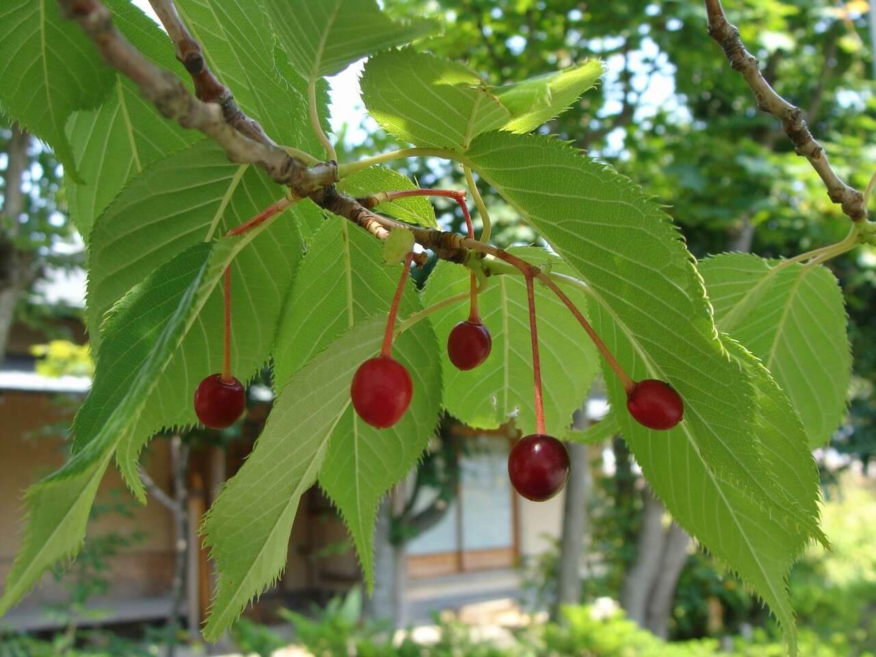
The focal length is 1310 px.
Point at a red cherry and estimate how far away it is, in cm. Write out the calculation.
Location: (381, 391)
Endpoints: (379, 428), (383, 356)
Size in the image = √((383 − 379)² + (428 − 356)²) = 72 px
Actual size ≈ 1.1 cm
Distance = focal length × actual size / size in the image = 1310 × 1.1 / 72 = 20.0 cm
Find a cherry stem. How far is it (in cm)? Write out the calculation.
Location: (564, 299)
Endpoints: (465, 239), (634, 381)
Size in the image = √((634 − 465)² + (381 − 239)²) = 221 px
Actual size ≈ 3.5 cm
Distance = focal length × actual size / size in the image = 1310 × 3.5 / 221 = 20.7 cm
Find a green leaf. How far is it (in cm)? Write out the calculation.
Location: (653, 332)
Endpoints: (531, 136), (790, 629)
Size in the image = √((790 − 531)² + (629 − 136)²) = 557 px
Actual size ≈ 8.2 cm
Distance = focal length × actual size / size in the image = 1310 × 8.2 / 557 = 19.3 cm
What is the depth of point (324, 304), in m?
0.239
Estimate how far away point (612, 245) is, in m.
0.189
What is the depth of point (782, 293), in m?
0.269
